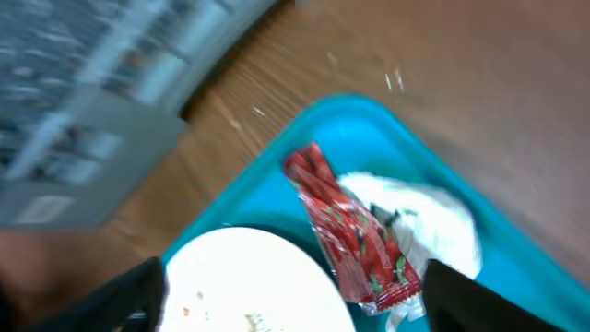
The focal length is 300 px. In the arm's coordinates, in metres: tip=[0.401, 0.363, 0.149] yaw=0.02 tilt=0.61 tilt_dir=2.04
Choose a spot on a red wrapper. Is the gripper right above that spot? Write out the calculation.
Red wrapper: at (378, 279)
Going straight down, the gripper lands at: (345, 232)
Error right in the image ≈ 0.023 m
Error up in the image ≈ -0.027 m
Image right, in the arm's axes = (cos(yaw), sin(yaw)) = (cos(0.02), sin(0.02)) = (1.000, 0.020)
Image up, in the arm's axes = (-sin(yaw), cos(yaw)) = (-0.020, 1.000)
Move = error right × image right + error up × image up = 0.023 × (1.000, 0.020) + (-0.027) × (-0.020, 1.000) = (0.024, -0.027) m
Goal = tip + move = (0.401, 0.363) + (0.024, -0.027) = (0.425, 0.336) m
Length of the move = √(0.024² + (-0.027)²) = 0.036 m
Lined up (within 0.02 m)? 0.036 ≥ 0.02, so no
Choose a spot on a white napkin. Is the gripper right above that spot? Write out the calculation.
White napkin: at (433, 229)
Going straight down, the gripper lands at: (345, 232)
Error right in the image ≈ 0.058 m
Error up in the image ≈ 0.006 m
Image right, in the arm's axes = (cos(yaw), sin(yaw)) = (cos(0.02), sin(0.02)) = (1.000, 0.020)
Image up, in the arm's axes = (-sin(yaw), cos(yaw)) = (-0.020, 1.000)
Move = error right × image right + error up × image up = 0.058 × (1.000, 0.020) + 0.006 × (-0.020, 1.000) = (0.058, 0.007) m
Goal = tip + move = (0.401, 0.363) + (0.058, 0.007) = (0.459, 0.370) m
Length of the move = √(0.058² + 0.007²) = 0.058 m
Lined up (within 0.02 m)? 0.058 ≥ 0.02, so no
